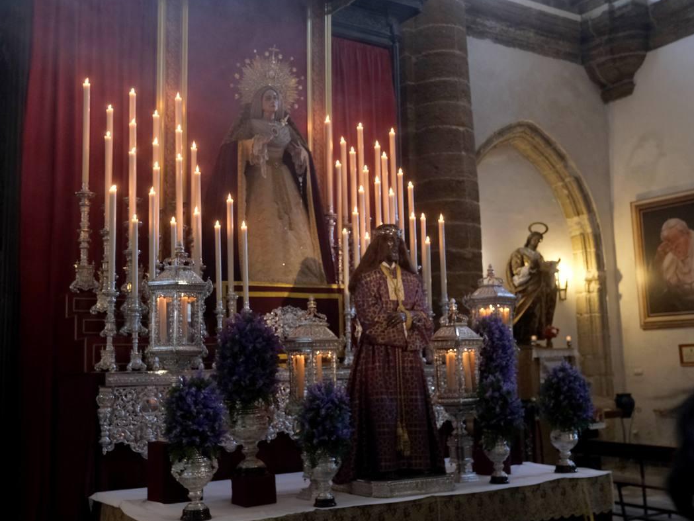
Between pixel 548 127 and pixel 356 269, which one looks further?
pixel 548 127

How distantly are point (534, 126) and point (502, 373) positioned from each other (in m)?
7.25

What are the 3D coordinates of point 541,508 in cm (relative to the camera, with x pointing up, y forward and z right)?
(-147, 512, 116)

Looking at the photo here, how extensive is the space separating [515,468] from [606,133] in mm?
8324

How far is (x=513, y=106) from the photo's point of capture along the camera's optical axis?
1192 centimetres

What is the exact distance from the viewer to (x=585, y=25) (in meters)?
12.7

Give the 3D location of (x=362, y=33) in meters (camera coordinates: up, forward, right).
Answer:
(2.42, 9.12, 0.17)

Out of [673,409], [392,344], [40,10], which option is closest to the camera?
[673,409]

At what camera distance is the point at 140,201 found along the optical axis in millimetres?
6858

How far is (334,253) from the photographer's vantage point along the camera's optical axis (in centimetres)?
760

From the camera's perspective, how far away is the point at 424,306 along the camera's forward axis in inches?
211

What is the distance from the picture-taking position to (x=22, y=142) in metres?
6.58

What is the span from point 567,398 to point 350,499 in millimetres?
1671

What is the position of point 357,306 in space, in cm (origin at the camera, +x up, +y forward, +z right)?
(-28, 520, 6)

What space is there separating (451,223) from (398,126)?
1.22 m

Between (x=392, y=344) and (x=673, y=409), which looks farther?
(x=392, y=344)

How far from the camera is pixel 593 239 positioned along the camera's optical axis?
12.5 m

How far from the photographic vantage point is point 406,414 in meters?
5.01

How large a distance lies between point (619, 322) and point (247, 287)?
7.75m

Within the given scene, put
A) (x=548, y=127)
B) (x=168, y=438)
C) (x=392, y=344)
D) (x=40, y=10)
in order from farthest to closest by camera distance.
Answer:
(x=548, y=127)
(x=40, y=10)
(x=392, y=344)
(x=168, y=438)

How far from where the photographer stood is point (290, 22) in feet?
26.2

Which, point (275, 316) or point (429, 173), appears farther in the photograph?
point (429, 173)

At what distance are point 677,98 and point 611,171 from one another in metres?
1.48
